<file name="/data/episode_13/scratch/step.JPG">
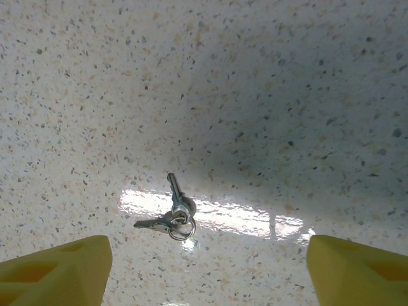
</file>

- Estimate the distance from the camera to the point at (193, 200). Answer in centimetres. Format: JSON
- {"answer_cm": 14}
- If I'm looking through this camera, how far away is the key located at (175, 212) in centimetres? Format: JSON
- {"answer_cm": 15}
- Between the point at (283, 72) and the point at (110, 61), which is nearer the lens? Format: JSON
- {"answer": "point at (283, 72)"}
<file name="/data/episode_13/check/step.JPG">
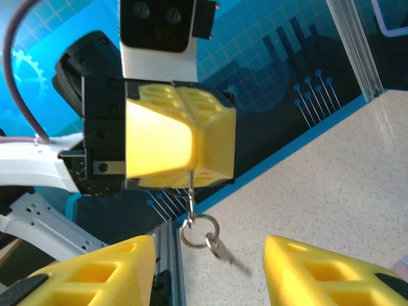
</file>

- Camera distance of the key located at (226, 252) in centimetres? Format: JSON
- {"answer_cm": 51}
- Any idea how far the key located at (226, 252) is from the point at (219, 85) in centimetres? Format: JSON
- {"answer_cm": 43}
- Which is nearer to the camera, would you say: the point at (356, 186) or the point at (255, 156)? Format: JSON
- {"answer": "point at (356, 186)"}
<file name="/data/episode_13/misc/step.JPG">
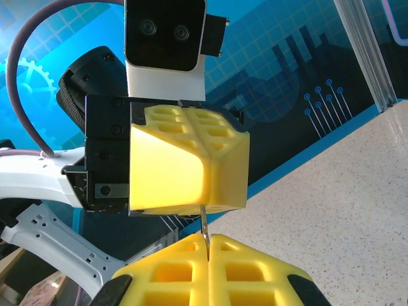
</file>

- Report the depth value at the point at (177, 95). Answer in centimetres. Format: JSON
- {"answer_cm": 16}
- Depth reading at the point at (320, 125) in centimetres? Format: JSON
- {"answer_cm": 74}
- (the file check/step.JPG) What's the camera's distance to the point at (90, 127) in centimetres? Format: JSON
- {"answer_cm": 15}
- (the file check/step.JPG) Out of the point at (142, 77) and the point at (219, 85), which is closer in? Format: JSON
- {"answer": "point at (142, 77)"}
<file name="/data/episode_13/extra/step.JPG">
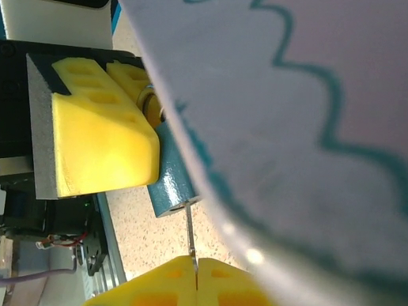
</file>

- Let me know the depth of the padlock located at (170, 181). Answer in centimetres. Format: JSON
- {"answer_cm": 9}
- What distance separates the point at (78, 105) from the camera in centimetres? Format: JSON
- {"answer_cm": 9}
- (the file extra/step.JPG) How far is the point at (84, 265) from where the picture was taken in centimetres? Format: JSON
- {"answer_cm": 52}
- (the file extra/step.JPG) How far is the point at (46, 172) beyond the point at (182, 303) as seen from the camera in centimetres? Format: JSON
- {"answer_cm": 4}
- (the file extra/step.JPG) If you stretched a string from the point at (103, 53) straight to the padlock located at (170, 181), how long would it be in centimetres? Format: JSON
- {"answer_cm": 8}
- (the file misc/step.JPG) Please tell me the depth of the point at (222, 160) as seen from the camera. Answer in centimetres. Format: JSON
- {"answer_cm": 8}
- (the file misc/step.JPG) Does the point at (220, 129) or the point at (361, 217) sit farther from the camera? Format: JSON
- {"answer": "point at (361, 217)"}
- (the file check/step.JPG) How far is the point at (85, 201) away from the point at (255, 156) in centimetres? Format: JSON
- {"answer_cm": 53}
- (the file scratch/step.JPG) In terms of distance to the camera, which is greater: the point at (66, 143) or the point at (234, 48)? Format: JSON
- {"answer": "point at (66, 143)"}
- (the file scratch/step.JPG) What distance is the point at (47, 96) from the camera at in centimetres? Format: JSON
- {"answer_cm": 16}
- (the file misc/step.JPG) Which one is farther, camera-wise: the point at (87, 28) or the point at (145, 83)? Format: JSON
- {"answer": "point at (87, 28)"}
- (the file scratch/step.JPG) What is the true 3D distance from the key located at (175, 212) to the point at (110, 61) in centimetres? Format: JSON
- {"answer_cm": 10}
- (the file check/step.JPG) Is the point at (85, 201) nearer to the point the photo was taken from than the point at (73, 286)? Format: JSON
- {"answer": false}
